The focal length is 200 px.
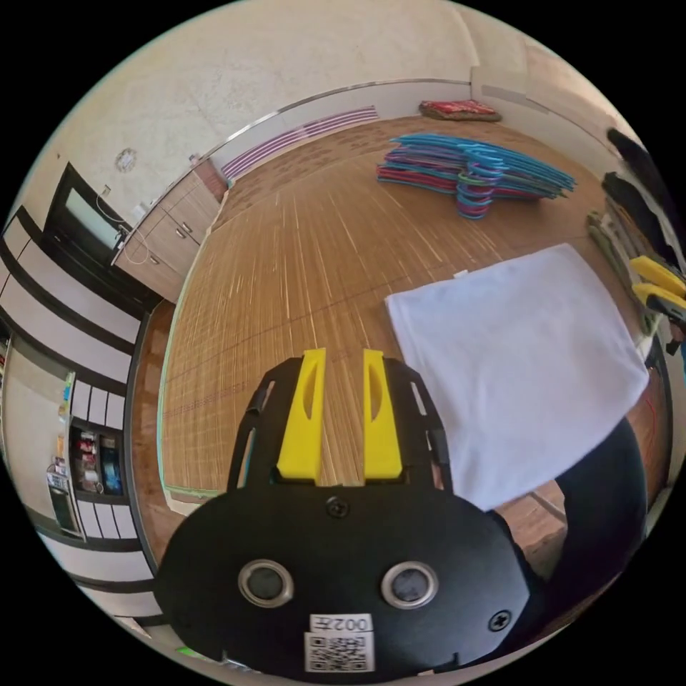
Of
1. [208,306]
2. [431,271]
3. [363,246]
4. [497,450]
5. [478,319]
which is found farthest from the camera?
[208,306]

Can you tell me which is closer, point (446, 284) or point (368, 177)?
point (446, 284)

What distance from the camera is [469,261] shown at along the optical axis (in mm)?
319

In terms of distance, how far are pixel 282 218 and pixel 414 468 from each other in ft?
2.510

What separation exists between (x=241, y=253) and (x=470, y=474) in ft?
2.584

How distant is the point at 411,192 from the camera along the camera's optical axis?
0.453 m

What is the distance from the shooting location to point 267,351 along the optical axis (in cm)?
37.3

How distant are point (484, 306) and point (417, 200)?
1.213 ft

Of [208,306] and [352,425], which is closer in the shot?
[352,425]

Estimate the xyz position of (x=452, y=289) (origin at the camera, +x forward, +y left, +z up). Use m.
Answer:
(0.288, -0.168, 0.094)

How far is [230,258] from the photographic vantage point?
59.5cm

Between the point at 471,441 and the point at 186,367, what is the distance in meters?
0.637

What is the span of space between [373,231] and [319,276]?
0.554ft

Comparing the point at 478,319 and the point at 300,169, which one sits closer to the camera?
the point at 478,319

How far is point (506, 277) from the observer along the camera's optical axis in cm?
26.2

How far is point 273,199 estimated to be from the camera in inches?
28.34

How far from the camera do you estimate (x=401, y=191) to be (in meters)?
0.466

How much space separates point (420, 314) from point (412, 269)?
10.9 cm

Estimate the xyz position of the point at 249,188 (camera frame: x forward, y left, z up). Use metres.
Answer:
(0.970, 0.636, 1.042)

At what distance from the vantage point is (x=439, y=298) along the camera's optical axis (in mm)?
293

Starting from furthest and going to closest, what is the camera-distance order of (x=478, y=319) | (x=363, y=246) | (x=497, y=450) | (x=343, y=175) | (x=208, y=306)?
(x=343, y=175) > (x=208, y=306) > (x=363, y=246) > (x=478, y=319) > (x=497, y=450)

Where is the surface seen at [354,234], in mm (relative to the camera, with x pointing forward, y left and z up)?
(436, -17, 273)

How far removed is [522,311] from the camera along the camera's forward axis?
0.232 m
